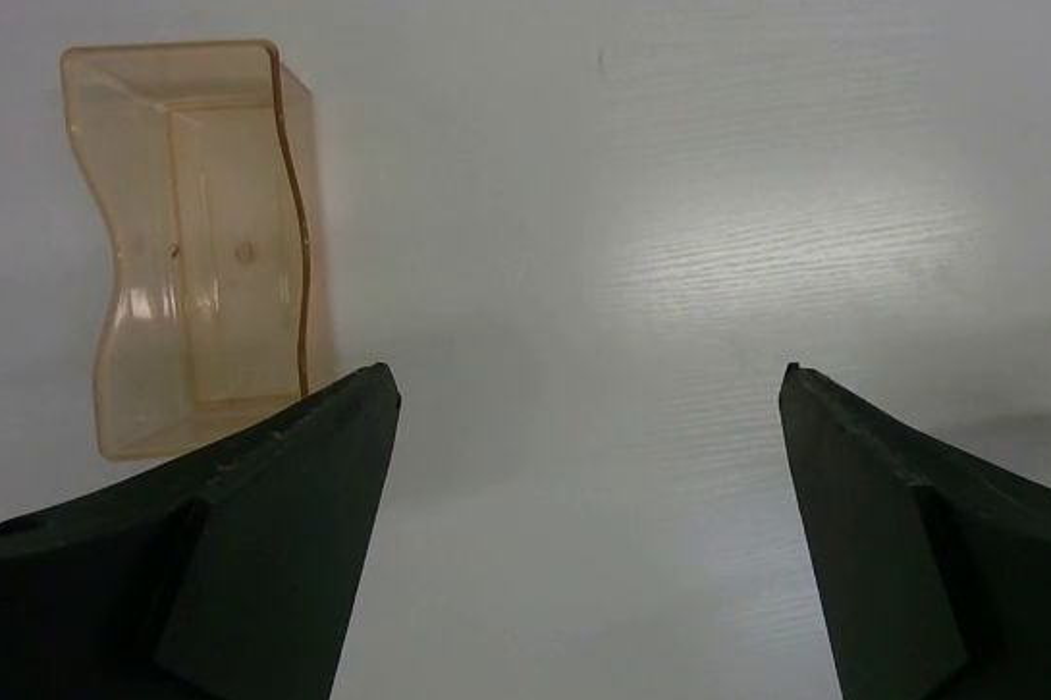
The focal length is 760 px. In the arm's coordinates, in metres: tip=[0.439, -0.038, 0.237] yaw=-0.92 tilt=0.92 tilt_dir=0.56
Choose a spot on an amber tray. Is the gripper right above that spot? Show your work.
Amber tray: pixel (188, 249)
Spot straight below the gripper: (550, 347)
Offset right in the image ≈ -0.166 m
Offset up in the image ≈ 0.047 m
Image right, in the arm's axes = (cos(yaw), sin(yaw)) = (cos(-0.92), sin(-0.92)) = (0.606, -0.796)
Image up, in the arm's axes = (-sin(yaw), cos(yaw)) = (0.796, 0.606)
Move = offset right * image right + offset up * image up = -0.166 * (0.606, -0.796) + 0.047 * (0.796, 0.606) = (-0.063, 0.161) m
New position = tip + move = (0.439, -0.038) + (-0.063, 0.161) = (0.376, 0.123) m
Distance to move = sqrt((-0.063)^2 + 0.161^2) = 0.173 m
Lined up (within 0.02 m)? 0.173 >= 0.02, so no
